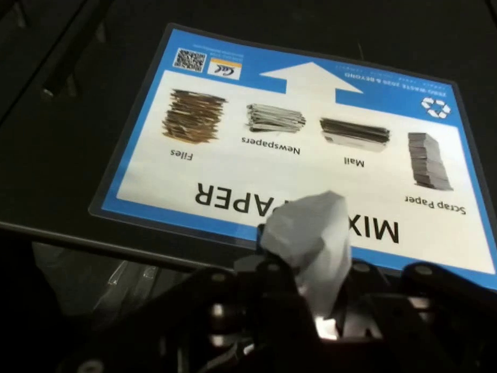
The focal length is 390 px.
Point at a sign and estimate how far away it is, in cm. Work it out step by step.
Position in the image: (269, 125)
Endpoints: (130, 119), (481, 188)
Span in the image = √((481 − 130)² + (188 − 119)²) = 358 px
Real span ≈ 28.4 cm
Distance = focal length × real span / span in the image = 390 × 28.4 / 358 = 30.9 cm
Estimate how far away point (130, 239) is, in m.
0.256
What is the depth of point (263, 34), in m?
0.402
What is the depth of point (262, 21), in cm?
41.5
